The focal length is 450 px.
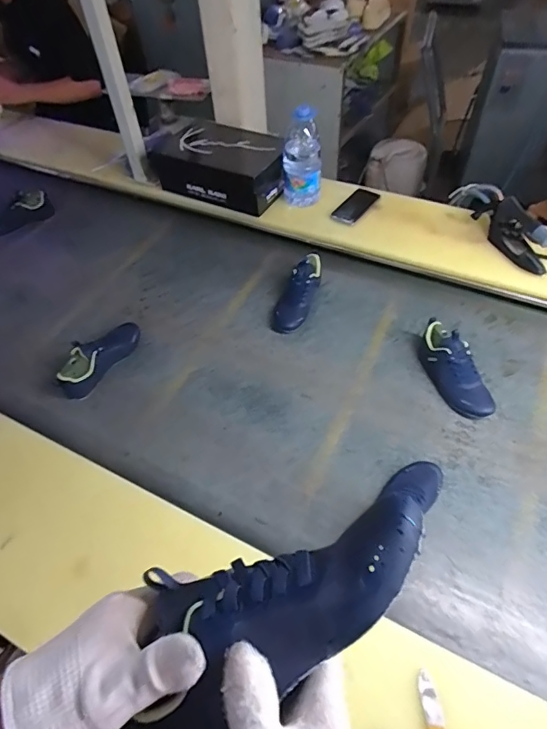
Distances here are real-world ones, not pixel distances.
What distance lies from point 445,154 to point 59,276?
214.8 cm

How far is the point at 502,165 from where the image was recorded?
1.995 metres

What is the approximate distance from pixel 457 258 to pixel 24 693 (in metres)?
1.159

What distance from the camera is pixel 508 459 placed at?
2.769 feet

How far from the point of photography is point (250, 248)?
49.92 inches

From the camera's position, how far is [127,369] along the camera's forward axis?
98.6cm

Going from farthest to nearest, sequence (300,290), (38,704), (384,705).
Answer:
(300,290) > (384,705) > (38,704)

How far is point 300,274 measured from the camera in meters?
1.071

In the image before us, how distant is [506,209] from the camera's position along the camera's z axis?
44.56 inches

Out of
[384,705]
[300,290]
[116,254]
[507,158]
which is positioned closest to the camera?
[384,705]

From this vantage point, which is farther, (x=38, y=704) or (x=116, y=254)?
(x=116, y=254)

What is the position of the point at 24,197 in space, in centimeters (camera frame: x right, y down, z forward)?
(-70.8, -47.4, 128.9)

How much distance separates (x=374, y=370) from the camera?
3.174 feet

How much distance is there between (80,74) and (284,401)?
5.136 feet

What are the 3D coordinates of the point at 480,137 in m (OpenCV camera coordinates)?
(0.920, -1.009, 2.019)

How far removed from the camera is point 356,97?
2.539 metres

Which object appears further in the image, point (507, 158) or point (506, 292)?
point (507, 158)

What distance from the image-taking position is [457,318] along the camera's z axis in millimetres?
1071

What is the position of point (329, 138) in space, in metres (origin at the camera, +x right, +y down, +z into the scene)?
(0.276, -1.110, 2.229)

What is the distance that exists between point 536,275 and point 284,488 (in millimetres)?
787

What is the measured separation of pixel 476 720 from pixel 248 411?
0.585 m

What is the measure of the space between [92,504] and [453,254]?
99.9 centimetres
